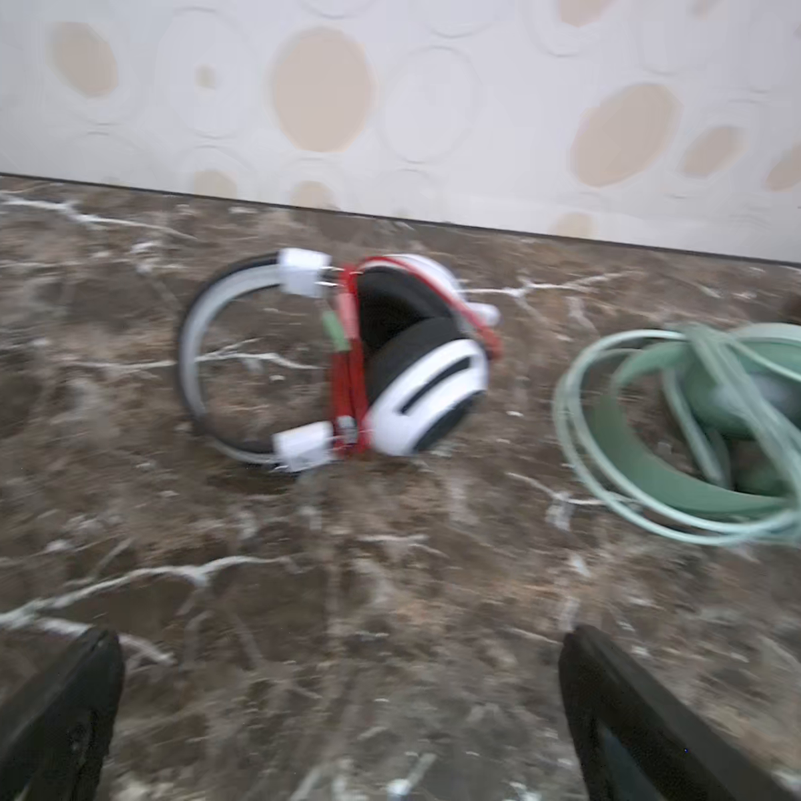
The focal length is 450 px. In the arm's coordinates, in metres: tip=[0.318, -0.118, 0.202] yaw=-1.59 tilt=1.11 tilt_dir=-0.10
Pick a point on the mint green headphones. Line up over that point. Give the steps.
Mint green headphones: at (759, 385)
Spot straight below the gripper: (279, 721)
Offset right in the image ≈ 0.353 m
Offset up in the image ≈ 0.197 m
Image right, in the arm's axes = (cos(yaw), sin(yaw)) = (cos(-1.59), sin(-1.59)) = (-0.019, -1.000)
Image up, in the arm's axes = (-sin(yaw), cos(yaw)) = (1.000, -0.019)
Move = offset right × image right + offset up × image up = 0.353 × (-0.019, -1.000) + 0.197 × (1.000, -0.019) = (0.190, -0.357) m
Target = tip + move = (0.318, -0.118) + (0.190, -0.357) = (0.508, -0.475) m
Distance to move = √(0.190² + (-0.357)²) = 0.404 m
Lined up before the move (within 0.02 m)? 0.404 ≥ 0.02, so no
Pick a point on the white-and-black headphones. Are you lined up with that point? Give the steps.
White-and-black headphones: at (408, 374)
Spot straight below the gripper: (279, 721)
Offset right in the image ≈ 0.063 m
Offset up in the image ≈ 0.162 m
Image right, in the arm's axes = (cos(yaw), sin(yaw)) = (cos(-1.59), sin(-1.59)) = (-0.019, -1.000)
Image up, in the arm's axes = (-sin(yaw), cos(yaw)) = (1.000, -0.019)
Move = offset right × image right + offset up × image up = 0.063 × (-0.019, -1.000) + 0.162 × (1.000, -0.019) = (0.161, -0.066) m
Target = tip + move = (0.318, -0.118) + (0.161, -0.066) = (0.479, -0.184) m
Distance to move = √(0.161² + (-0.066)²) = 0.174 m
Lined up (within 0.02 m)? 0.174 ≥ 0.02, so no
